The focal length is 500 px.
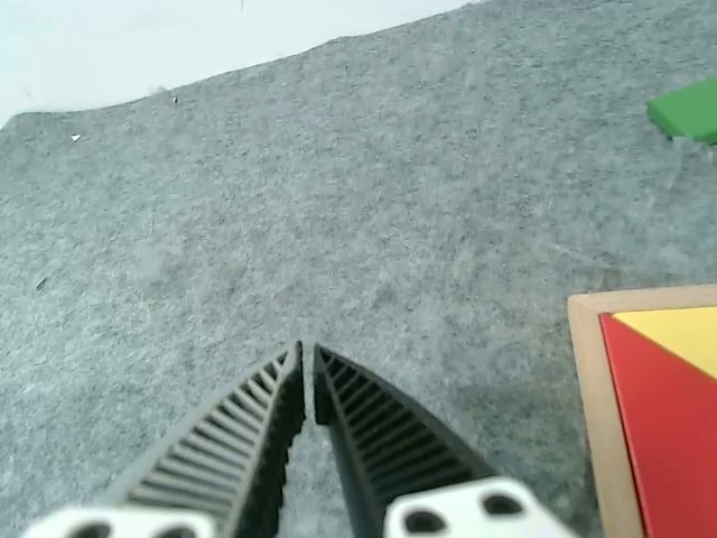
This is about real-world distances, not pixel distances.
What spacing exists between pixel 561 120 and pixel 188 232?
0.693ft

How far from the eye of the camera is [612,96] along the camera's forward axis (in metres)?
0.246

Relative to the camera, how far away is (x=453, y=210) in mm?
238

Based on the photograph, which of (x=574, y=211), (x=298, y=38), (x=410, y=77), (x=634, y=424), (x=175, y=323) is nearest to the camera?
(x=634, y=424)

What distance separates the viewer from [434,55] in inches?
12.51

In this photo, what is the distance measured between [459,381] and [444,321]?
1.07 inches

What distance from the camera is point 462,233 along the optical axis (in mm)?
228

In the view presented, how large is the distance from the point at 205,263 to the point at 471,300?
0.487ft

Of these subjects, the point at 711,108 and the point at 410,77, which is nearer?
the point at 711,108

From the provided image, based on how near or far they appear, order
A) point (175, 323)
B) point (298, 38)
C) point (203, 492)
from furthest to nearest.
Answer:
point (298, 38)
point (175, 323)
point (203, 492)

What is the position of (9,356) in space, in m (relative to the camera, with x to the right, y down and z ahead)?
(-0.198, 0.047, 0.288)

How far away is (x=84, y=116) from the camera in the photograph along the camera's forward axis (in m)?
0.434

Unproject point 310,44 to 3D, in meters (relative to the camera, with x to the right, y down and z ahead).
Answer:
(-0.035, -0.173, 0.381)

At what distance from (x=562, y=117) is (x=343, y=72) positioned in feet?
0.514

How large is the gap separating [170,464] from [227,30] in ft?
1.235

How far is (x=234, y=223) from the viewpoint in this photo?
288mm

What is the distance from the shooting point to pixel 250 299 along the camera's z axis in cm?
25.0

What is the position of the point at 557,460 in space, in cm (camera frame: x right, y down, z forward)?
(6.4, 6.0, 16.3)

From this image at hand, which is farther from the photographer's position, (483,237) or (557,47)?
(557,47)

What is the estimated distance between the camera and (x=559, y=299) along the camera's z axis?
194 mm

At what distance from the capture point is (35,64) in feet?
1.423

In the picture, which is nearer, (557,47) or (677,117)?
(677,117)

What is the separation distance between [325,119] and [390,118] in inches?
1.78
